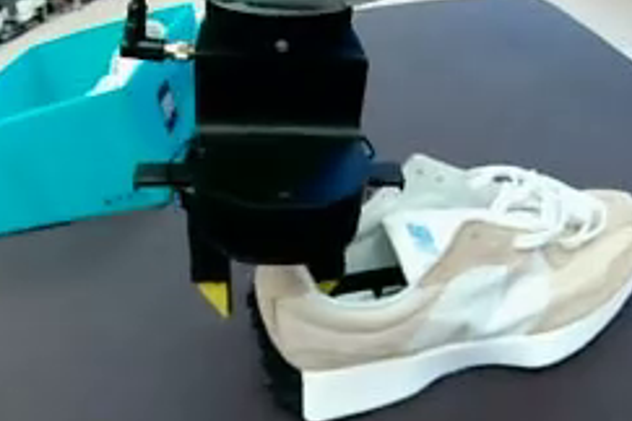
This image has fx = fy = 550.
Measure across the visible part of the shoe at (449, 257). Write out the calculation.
True size ≈ 13.3 cm
Edges: (425, 159), (477, 366)
Size in the image = √((477 - 425)² + (366 - 159)²) = 213 px
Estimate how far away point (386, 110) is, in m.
0.662
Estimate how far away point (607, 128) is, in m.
0.552
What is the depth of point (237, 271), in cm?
46.1
